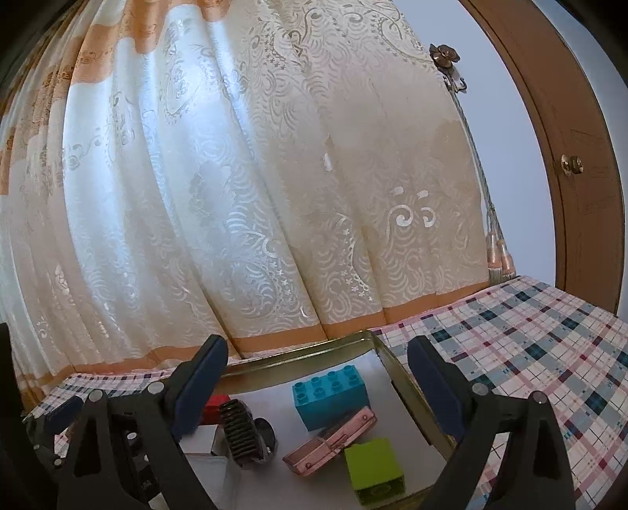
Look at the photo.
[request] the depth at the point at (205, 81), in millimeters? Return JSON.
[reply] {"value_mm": 244}
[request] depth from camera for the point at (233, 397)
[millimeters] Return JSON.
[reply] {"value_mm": 254}
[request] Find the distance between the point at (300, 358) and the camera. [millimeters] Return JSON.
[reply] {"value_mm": 268}
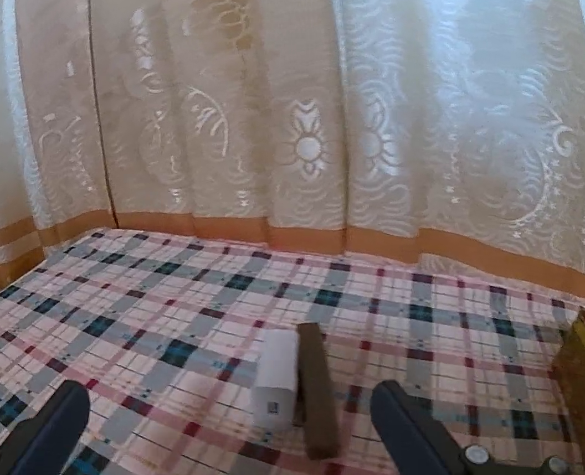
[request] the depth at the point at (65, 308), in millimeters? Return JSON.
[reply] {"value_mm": 262}
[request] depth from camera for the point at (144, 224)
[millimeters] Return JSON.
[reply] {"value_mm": 425}
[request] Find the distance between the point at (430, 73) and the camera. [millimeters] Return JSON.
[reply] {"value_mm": 289}
